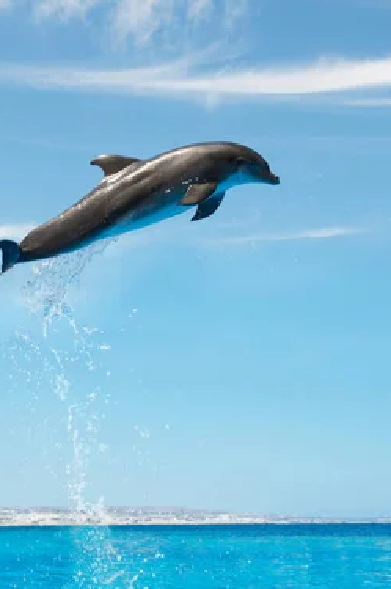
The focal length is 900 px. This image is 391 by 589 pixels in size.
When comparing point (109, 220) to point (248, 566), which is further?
point (248, 566)

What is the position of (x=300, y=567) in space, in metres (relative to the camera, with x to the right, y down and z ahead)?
(6.79, 17.67, 58.61)

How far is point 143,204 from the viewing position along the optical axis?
33.0 ft

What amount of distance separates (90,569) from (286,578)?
1756 cm

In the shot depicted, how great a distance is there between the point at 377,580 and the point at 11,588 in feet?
60.6

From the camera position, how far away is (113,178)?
10325mm

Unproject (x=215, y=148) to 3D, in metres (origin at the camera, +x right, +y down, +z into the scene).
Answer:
(0.23, -1.67, 10.30)

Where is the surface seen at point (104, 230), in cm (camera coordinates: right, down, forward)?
(-102, -73, 1008)

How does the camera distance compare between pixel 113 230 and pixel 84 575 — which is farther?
pixel 84 575

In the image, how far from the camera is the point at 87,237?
33.1 ft

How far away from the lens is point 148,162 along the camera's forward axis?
10.3 metres

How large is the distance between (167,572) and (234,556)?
23278mm

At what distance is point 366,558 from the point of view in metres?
70.2

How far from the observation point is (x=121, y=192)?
10071 mm

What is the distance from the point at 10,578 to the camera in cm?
4921

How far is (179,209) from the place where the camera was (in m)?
10.2

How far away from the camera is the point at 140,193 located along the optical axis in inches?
395

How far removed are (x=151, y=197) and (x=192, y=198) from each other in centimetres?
46

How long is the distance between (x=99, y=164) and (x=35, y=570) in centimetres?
5133

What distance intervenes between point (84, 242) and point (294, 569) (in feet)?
166
